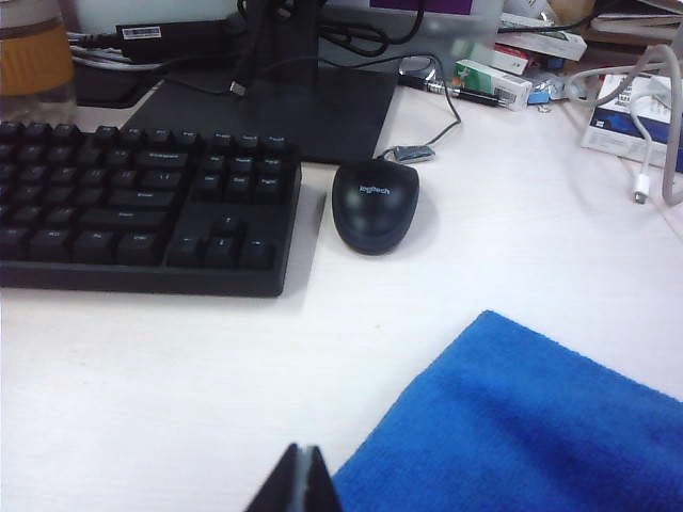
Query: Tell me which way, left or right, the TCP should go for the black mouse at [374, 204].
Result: Right
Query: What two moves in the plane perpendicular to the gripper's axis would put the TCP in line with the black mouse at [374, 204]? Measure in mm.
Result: 22 mm to the right, 44 mm down
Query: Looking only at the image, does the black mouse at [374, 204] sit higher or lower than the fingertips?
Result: Higher
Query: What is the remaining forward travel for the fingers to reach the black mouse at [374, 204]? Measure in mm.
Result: 231 mm
